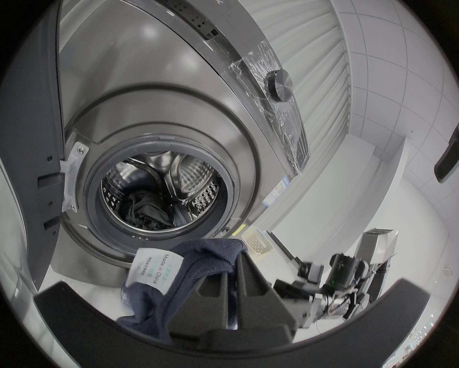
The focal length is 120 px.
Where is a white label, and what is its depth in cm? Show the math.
Pixel: (281, 187)
Endpoints: (264, 205), (288, 179)
Size in pixels = √((288 − 264)² + (205 − 179)²) = 35 px
Physical size ≈ 11.3 cm
Depth = focal length × physical size ÷ size in pixels = 120 × 11.3 ÷ 35 = 38.7 cm
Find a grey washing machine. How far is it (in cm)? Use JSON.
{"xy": [177, 119], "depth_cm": 15.7}
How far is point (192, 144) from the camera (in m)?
0.182
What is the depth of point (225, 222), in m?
0.351
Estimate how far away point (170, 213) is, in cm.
42.3
